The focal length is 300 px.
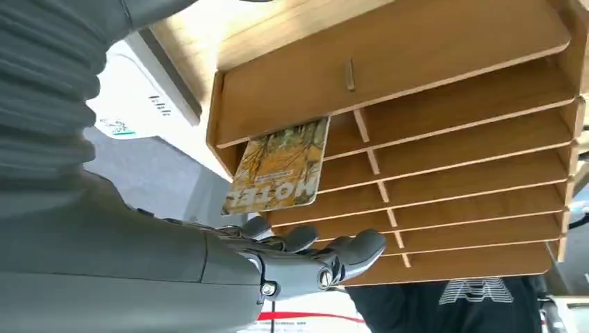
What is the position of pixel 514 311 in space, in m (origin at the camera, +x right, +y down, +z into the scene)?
(0.559, 0.366, 0.758)

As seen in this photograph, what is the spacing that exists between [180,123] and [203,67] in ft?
0.17

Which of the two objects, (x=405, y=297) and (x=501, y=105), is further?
(x=405, y=297)

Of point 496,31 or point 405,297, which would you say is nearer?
point 496,31

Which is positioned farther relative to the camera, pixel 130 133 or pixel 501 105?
pixel 130 133

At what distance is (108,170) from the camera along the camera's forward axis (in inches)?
84.70

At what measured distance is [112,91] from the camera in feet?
0.70

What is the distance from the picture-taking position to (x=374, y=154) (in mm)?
186

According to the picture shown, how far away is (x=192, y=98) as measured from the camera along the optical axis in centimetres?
25.0

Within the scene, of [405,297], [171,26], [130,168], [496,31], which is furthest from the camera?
[130,168]

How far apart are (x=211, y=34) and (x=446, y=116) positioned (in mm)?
159

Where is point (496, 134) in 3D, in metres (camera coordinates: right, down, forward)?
(0.116, -0.019, 0.171)

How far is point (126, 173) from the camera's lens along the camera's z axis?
219.5 centimetres

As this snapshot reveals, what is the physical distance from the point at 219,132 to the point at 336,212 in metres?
0.10

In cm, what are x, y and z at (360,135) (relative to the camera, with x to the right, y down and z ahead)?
(4.0, -2.0, 18.4)

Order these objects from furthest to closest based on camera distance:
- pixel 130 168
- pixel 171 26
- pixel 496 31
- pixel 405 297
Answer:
1. pixel 130 168
2. pixel 405 297
3. pixel 171 26
4. pixel 496 31

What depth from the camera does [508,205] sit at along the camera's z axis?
0.20 meters

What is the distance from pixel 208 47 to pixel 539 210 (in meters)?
0.24

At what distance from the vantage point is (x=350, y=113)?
19.5 cm

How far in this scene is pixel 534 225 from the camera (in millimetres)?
205

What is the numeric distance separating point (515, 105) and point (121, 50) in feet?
0.73

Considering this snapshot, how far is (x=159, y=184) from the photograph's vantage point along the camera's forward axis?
2.37 metres

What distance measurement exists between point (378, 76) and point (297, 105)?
4.9 cm
